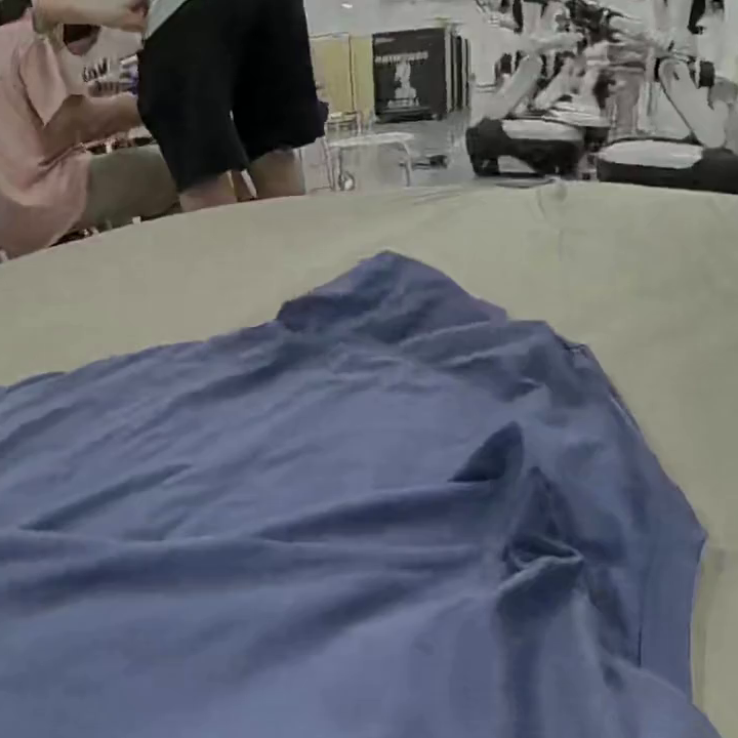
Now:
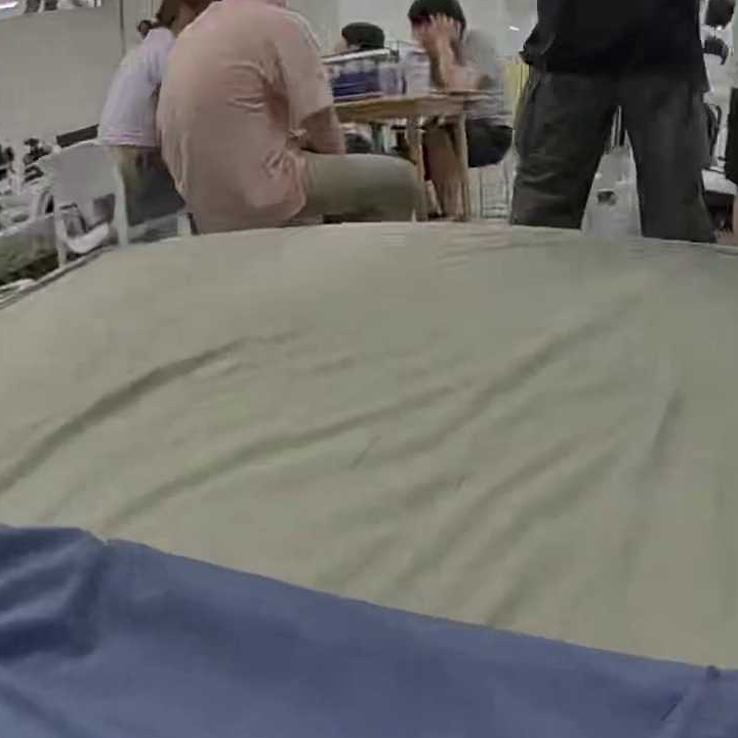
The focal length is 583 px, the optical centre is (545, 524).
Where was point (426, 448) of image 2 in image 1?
[86, 468]
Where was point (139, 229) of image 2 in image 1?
out of view
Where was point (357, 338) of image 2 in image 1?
[71, 354]
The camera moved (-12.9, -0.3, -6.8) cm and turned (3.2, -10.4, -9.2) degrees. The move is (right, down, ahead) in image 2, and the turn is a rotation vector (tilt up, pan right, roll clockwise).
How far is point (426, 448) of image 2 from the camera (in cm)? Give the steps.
Same point in image 1: (86, 468)
Lens distortion: too large to triangulate
Estimated depth ~ 38.8 cm
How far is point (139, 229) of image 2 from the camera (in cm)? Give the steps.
Same point in image 1: out of view, so can't triangulate
Estimated depth ~ 143.8 cm
